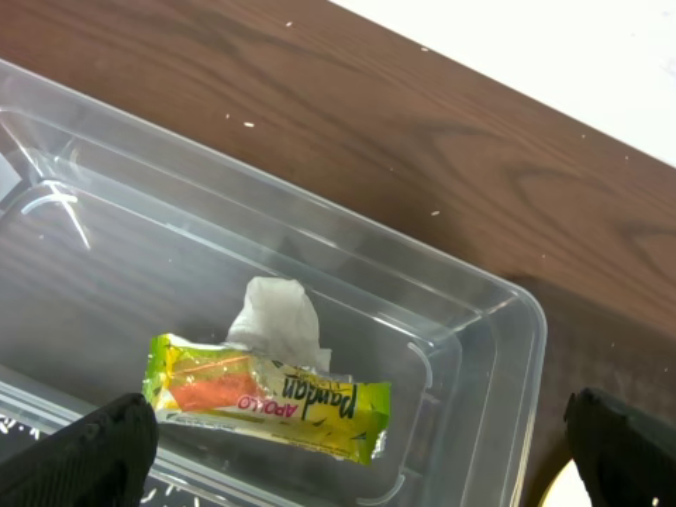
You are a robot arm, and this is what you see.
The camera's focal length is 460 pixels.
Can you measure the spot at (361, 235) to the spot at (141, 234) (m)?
0.162 m
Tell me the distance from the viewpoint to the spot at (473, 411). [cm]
The depth is 24.4 cm.
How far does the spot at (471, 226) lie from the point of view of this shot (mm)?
It's roughly 363 mm from the lens.
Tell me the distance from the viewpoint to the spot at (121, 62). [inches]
14.7 in from the camera.
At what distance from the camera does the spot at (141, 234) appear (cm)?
Maybe 31.3 cm.
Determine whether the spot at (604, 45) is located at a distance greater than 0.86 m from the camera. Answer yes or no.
no
